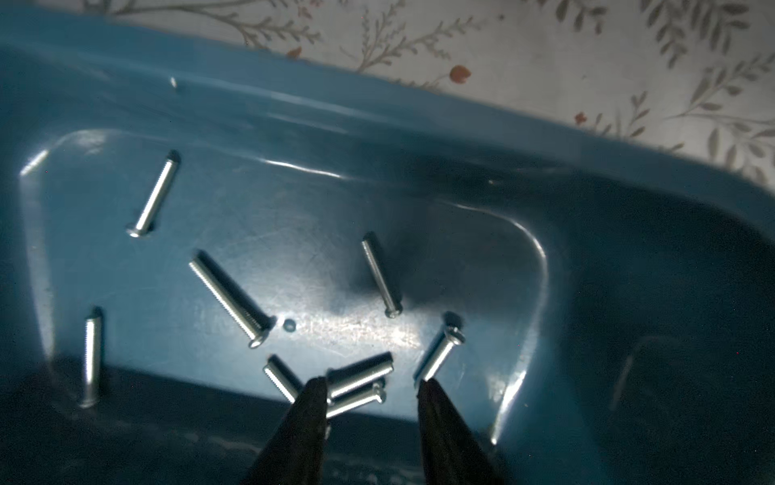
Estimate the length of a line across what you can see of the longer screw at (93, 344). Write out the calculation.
Physical span ≈ 4.7 cm
Edges: (88, 407), (96, 308)
Apparent span = √((96 - 88)² + (407 - 308)²) = 99 px
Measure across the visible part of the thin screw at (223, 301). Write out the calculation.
Physical span ≈ 4.3 cm
Edges: (188, 264), (262, 342)
Apparent span = √((262 - 188)² + (342 - 264)²) = 108 px
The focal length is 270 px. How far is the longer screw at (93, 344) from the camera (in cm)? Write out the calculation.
Distance from the camera = focal length × physical span / apparent span = 270 × 4.7 / 99 = 12.8 cm
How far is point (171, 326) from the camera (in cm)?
12.2
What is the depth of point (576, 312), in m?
0.108
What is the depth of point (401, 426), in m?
0.134
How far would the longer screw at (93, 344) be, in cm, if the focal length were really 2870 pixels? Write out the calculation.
Distance from the camera = focal length × physical span / apparent span = 2870 × 4.7 / 99 = 136.3 cm
